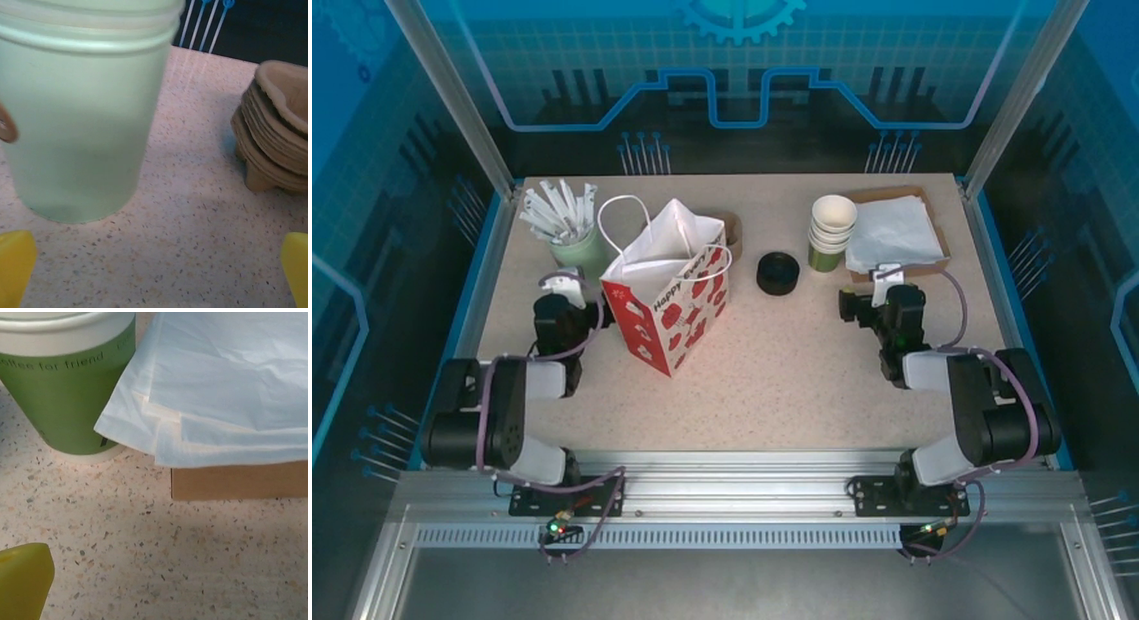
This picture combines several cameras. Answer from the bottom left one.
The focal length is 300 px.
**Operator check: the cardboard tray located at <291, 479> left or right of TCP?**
Going by the photo, right.

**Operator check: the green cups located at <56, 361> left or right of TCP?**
Going by the photo, left.

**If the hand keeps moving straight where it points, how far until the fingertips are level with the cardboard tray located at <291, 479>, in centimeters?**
Something like 7.8 centimeters.

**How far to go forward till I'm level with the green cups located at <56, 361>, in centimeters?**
The green cups located at <56, 361> is 6.3 centimeters ahead.

